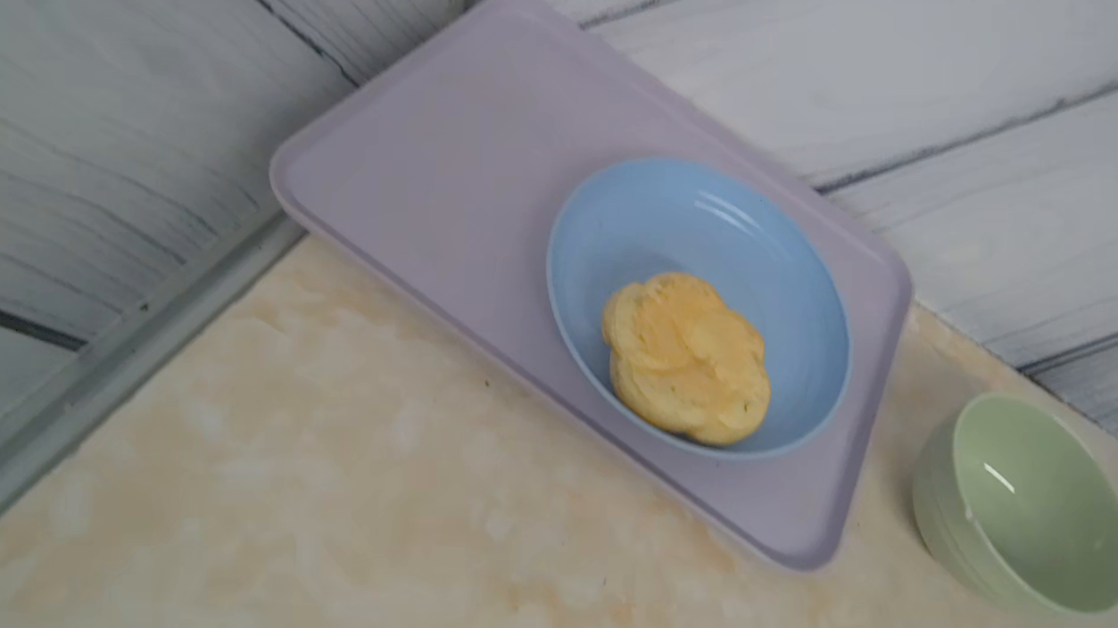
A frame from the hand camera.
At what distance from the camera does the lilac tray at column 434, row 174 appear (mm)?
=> About 366 mm.
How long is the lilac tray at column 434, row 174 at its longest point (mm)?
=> About 373 mm.
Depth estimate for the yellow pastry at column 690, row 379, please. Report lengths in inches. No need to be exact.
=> About 12 in.
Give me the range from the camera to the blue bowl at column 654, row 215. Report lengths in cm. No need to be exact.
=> About 40 cm.
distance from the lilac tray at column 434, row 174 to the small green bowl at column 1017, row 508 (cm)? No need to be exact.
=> About 40 cm.
